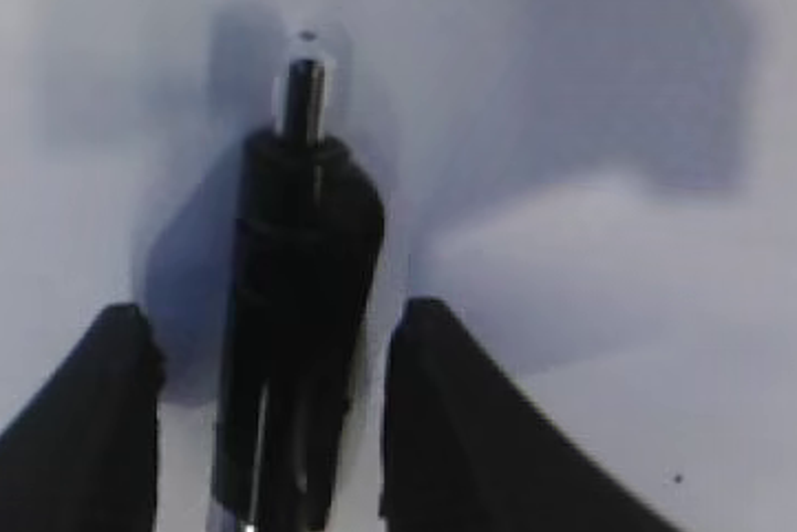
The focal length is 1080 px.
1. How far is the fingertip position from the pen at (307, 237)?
16 millimetres
